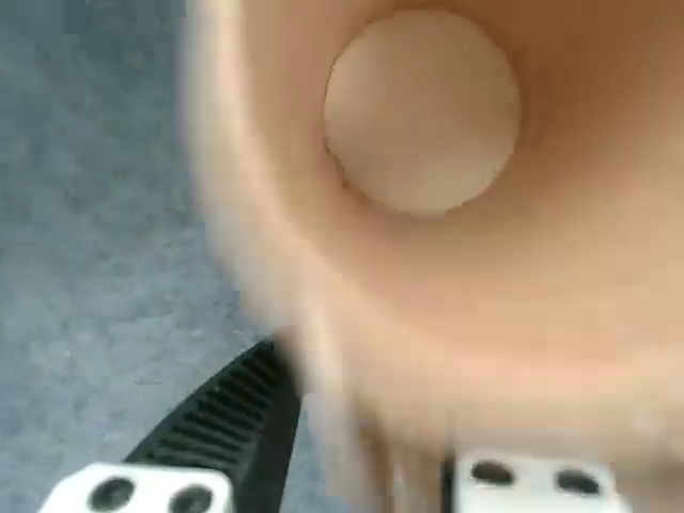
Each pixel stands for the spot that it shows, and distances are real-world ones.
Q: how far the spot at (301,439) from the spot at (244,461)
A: 16.0 centimetres.
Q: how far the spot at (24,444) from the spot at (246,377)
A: 20.1 centimetres.
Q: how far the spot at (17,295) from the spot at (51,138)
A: 7.6 centimetres.
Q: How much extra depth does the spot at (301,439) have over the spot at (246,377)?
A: 13.0 centimetres.
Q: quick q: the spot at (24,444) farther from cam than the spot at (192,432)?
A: Yes.
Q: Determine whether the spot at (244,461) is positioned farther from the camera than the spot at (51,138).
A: No.
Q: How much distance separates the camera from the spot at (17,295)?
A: 23.1 centimetres.
